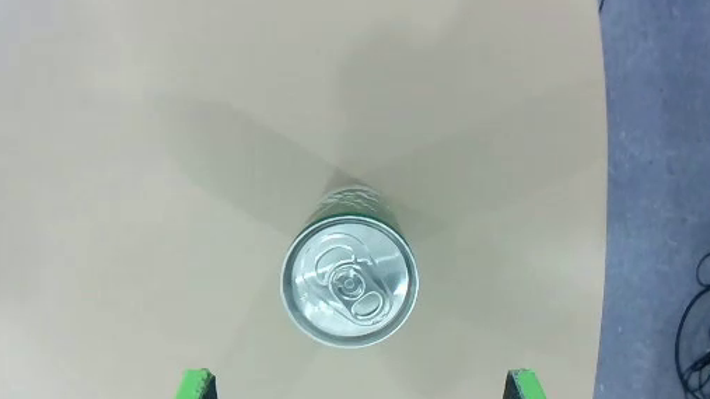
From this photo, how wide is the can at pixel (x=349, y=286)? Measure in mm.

51 millimetres

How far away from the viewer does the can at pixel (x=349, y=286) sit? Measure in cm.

About 19.1 centimetres.

